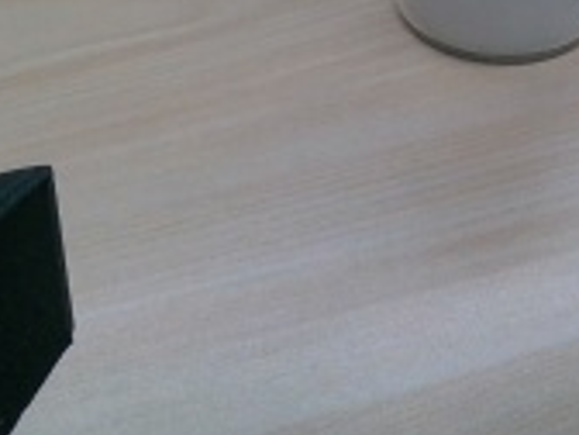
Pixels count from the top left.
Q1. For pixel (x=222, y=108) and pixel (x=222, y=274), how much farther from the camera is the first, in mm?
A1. Roughly 35mm

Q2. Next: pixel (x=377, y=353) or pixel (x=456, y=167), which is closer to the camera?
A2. Pixel (x=377, y=353)

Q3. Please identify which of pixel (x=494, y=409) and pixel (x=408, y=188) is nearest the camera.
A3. Pixel (x=494, y=409)

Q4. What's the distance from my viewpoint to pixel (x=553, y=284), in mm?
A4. Roughly 167mm

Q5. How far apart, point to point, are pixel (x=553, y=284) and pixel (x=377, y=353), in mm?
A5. Roughly 43mm

